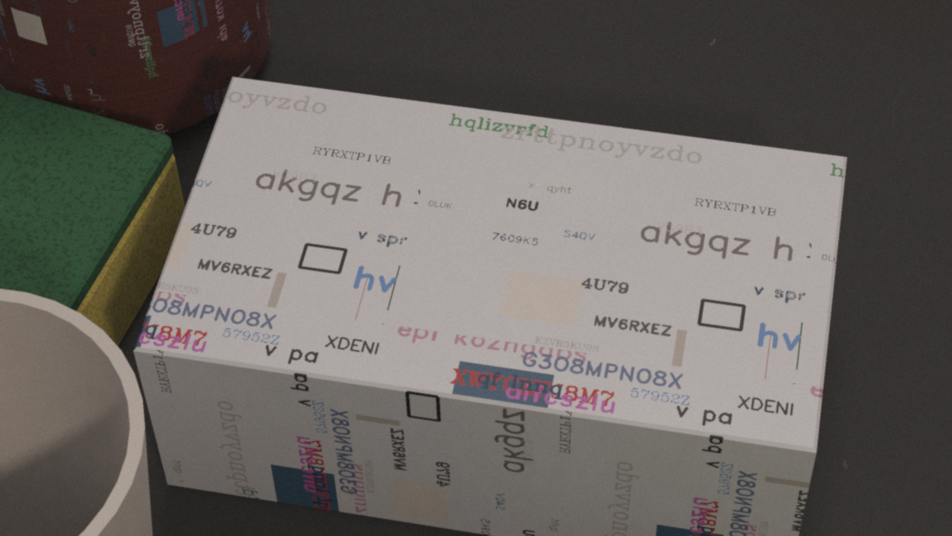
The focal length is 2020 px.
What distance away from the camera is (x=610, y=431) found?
472 millimetres

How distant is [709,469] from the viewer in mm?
477

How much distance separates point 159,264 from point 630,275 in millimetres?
148

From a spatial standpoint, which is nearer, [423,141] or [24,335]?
[24,335]

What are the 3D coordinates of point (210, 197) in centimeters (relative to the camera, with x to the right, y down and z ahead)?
(-6.7, -1.8, 51.2)

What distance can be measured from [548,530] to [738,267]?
8.3 cm

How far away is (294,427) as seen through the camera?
1.633 feet

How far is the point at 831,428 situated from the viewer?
54.0 centimetres

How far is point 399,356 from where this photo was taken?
1.578 ft

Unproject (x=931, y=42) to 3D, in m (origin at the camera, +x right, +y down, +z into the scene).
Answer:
(0.141, -0.070, 0.627)

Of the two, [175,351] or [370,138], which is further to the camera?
[370,138]

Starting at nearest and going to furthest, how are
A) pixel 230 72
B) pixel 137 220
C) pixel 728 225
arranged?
pixel 728 225
pixel 137 220
pixel 230 72

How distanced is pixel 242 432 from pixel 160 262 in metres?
0.09

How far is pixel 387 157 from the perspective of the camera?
1.705ft

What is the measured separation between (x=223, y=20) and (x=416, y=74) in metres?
0.07

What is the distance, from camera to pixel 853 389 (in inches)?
21.56

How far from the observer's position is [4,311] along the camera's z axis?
0.43 metres
